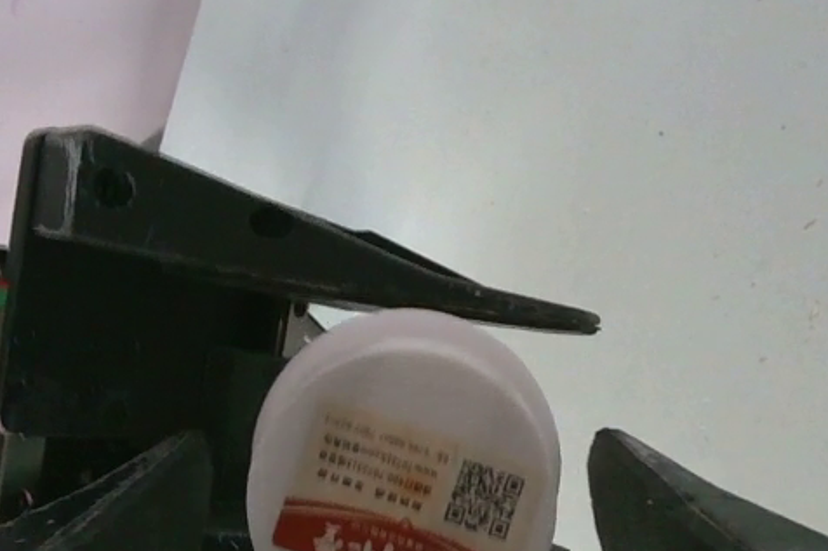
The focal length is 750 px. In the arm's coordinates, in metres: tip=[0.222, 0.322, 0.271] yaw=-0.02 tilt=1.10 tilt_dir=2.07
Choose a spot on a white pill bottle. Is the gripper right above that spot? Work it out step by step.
White pill bottle: at (404, 473)
Spot straight below the gripper: (799, 391)
Offset right in the image ~ 0.023 m, ignoring height (the point only appears left of the landing spot because of the viewpoint)
Offset up in the image ~ -0.002 m
Image right, in the arm's axes = (cos(yaw), sin(yaw)) = (cos(-0.02), sin(-0.02)) = (1.000, -0.020)
Image up, in the arm's axes = (-sin(yaw), cos(yaw)) = (0.020, 1.000)
Move = offset right * image right + offset up * image up = 0.023 * (1.000, -0.020) + (-0.002) * (0.020, 1.000) = (0.023, -0.002) m
New position = tip + move = (0.222, 0.322) + (0.023, -0.002) = (0.245, 0.320) m
Length of the move = sqrt(0.023**2 + (-0.002)**2) = 0.023 m
Lined up (within 0.02 m)? 0.023 >= 0.02, so no
